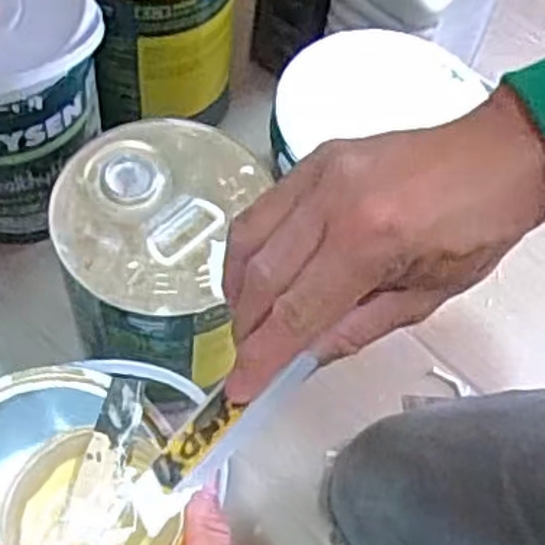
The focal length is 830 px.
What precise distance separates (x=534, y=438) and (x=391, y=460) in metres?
0.097

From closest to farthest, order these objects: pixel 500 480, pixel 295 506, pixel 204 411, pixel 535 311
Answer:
pixel 204 411 < pixel 500 480 < pixel 295 506 < pixel 535 311

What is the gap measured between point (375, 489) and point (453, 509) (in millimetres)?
60

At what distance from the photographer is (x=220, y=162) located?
2.025ft

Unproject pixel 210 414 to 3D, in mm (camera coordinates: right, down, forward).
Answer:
(-27, 62, 358)

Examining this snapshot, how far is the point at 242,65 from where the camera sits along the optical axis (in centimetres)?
101.0

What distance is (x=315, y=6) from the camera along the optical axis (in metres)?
0.813

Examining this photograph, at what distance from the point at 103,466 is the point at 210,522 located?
5.9 centimetres

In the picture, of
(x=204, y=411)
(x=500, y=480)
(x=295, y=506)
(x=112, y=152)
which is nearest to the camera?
(x=204, y=411)

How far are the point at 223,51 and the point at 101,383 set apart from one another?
370 millimetres

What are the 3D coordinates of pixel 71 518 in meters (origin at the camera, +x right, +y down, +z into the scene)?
(-0.096, 0.117, 0.383)

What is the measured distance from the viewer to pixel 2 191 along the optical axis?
0.714 meters

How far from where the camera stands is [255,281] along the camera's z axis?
1.133 feet

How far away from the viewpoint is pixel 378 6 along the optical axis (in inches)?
29.02

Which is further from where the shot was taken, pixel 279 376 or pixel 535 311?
pixel 535 311

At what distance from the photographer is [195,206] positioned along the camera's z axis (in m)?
0.595

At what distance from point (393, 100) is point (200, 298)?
0.822 feet

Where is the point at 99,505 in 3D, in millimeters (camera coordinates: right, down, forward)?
(-82, 110, 382)

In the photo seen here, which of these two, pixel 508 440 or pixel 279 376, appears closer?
pixel 279 376

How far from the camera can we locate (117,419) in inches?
15.35

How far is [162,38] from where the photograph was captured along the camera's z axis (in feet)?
2.401

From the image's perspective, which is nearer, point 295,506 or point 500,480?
point 500,480

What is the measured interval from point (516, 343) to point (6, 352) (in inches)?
18.74
